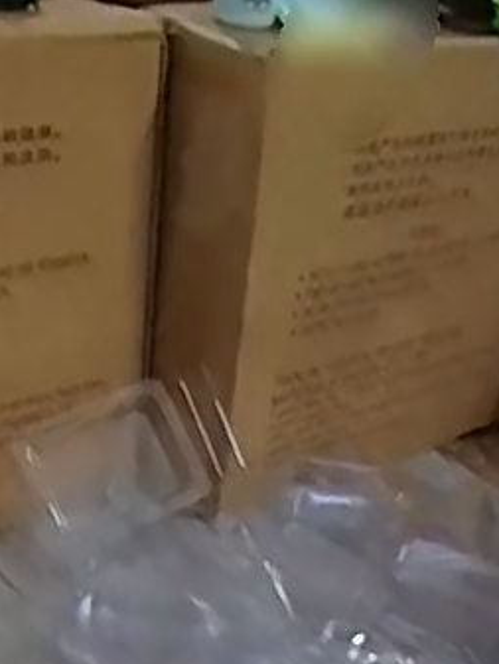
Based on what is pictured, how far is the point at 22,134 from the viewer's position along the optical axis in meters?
0.580

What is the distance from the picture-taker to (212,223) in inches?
25.27

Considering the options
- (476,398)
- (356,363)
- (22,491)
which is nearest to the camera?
(22,491)

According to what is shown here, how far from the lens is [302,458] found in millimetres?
708

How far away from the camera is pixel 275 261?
0.634 m

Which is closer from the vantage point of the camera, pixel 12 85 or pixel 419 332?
pixel 12 85

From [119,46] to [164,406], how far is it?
7.66 inches

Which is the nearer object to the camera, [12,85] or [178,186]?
[12,85]

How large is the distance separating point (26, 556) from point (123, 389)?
11.0 cm

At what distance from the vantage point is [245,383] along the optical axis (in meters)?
0.651

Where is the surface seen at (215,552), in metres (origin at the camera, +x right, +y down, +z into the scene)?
(-0.018, 0.120, 0.626)

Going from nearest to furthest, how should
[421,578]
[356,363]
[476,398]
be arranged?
[421,578], [356,363], [476,398]

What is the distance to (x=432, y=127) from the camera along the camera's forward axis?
26.64 inches

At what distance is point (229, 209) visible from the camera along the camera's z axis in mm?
627

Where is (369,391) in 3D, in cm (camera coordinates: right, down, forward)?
(7.6, 3.8, 74.2)

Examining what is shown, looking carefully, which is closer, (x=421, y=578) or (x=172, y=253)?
(x=421, y=578)

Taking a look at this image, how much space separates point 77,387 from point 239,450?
0.099 metres

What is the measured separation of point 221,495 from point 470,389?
0.844 ft

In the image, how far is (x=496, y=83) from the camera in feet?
2.308

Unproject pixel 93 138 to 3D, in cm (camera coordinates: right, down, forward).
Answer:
(-8.0, -9.8, 61.0)

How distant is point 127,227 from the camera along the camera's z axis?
0.648m

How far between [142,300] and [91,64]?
0.139m

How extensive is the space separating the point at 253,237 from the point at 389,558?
18.2cm
